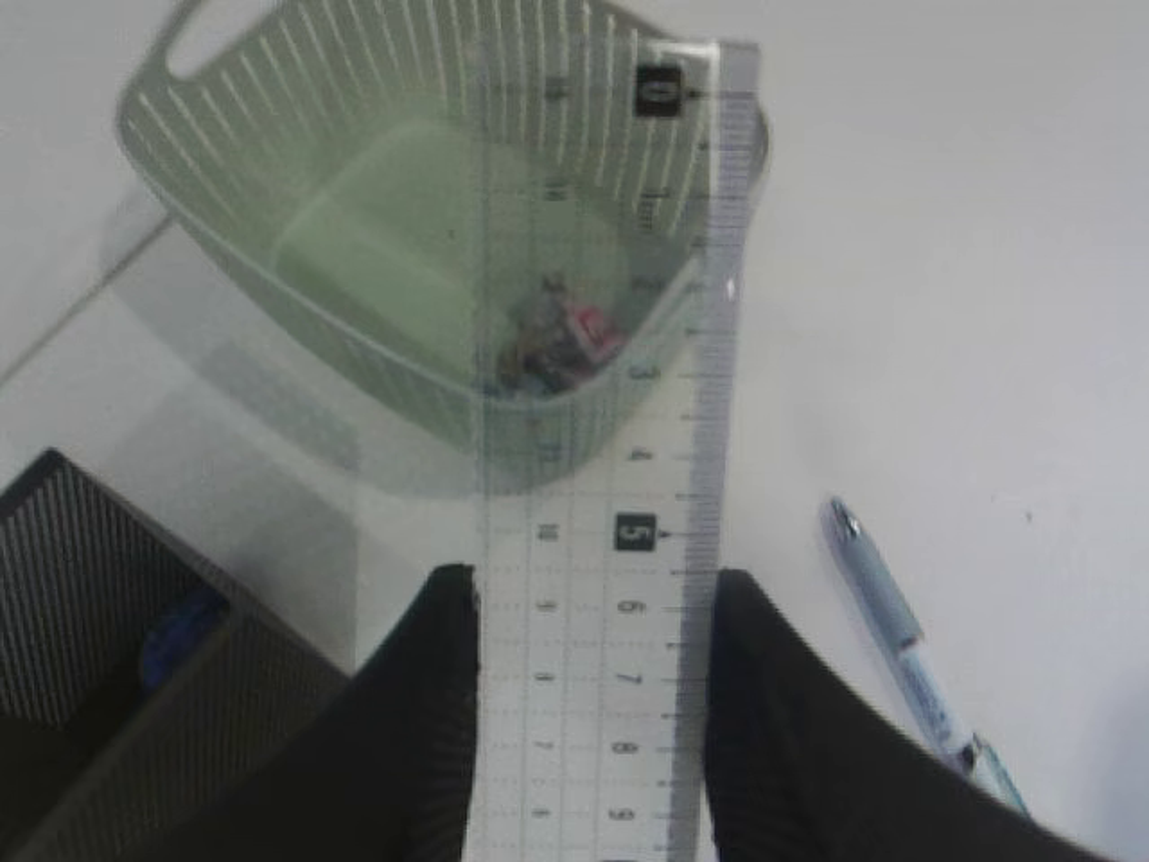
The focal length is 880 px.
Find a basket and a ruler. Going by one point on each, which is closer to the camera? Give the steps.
Basket: at (313, 153), depth ≈ 40.2 cm
Ruler: at (600, 476), depth ≈ 10.5 cm
Compare the depths: 10.5 < 40.2
Answer: ruler
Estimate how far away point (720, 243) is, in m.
0.098
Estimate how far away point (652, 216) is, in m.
0.097
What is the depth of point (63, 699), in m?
0.291
